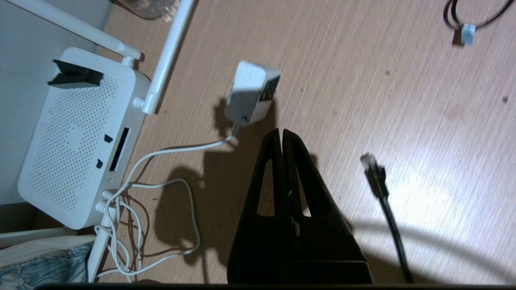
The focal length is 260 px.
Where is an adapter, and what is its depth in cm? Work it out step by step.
Position in the image: (253, 95)
Edge pixels: (241, 126), (261, 64)
Span in the image = √((261 − 241)² + (126 − 64)²) = 65 px
True span ≈ 6.0 cm
Depth = focal length × true span ÷ span in the image = 260 × 6.0 ÷ 65 = 24.0 cm
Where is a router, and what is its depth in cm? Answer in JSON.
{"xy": [81, 136], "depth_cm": 33.2}
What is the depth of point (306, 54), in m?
0.30
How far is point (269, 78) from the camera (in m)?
0.24
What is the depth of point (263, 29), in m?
0.31
